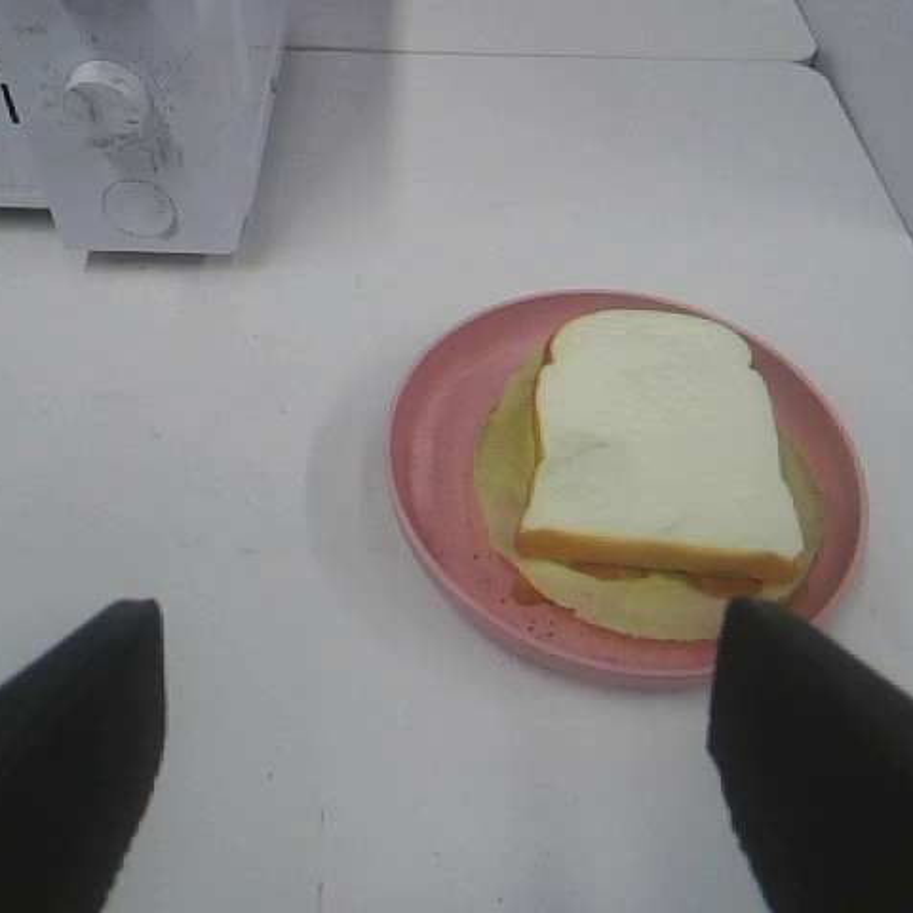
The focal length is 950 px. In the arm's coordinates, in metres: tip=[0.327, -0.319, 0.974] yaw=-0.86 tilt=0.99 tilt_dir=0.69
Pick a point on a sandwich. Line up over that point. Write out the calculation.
Sandwich: at (653, 447)
Spot straight below the gripper: below the image
Offset right in the image: about 0.100 m
Offset up in the image: about 0.175 m
Image right, in the arm's axes = (cos(yaw), sin(yaw)) = (cos(-0.86), sin(-0.86)) = (0.652, -0.758)
Image up, in the arm's axes = (-sin(yaw), cos(yaw)) = (0.758, 0.652)
Move = offset right * image right + offset up * image up = 0.100 * (0.652, -0.758) + 0.175 * (0.758, 0.652) = (0.198, 0.038) m
New position = tip + move = (0.327, -0.319) + (0.198, 0.038) = (0.525, -0.281) m
Length of the move = sqrt(0.198^2 + 0.038^2) = 0.202 m
Lined up before the move (within 0.02 m)? 0.202 >= 0.02, so no
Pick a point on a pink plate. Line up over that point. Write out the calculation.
Pink plate: at (440, 478)
Spot straight below the gripper: below the image
Offset right in the image: about 0.014 m
Offset up in the image: about 0.188 m
Image right, in the arm's axes = (cos(yaw), sin(yaw)) = (cos(-0.86), sin(-0.86)) = (0.652, -0.758)
Image up, in the arm's axes = (-sin(yaw), cos(yaw)) = (0.758, 0.652)
Move = offset right * image right + offset up * image up = 0.014 * (0.652, -0.758) + 0.188 * (0.758, 0.652) = (0.152, 0.112) m
New position = tip + move = (0.327, -0.319) + (0.152, 0.112) = (0.479, -0.207) m
Length of the move = sqrt(0.152^2 + 0.112^2) = 0.189 m
Lined up before the move (within 0.02 m)? 0.189 >= 0.02, so no
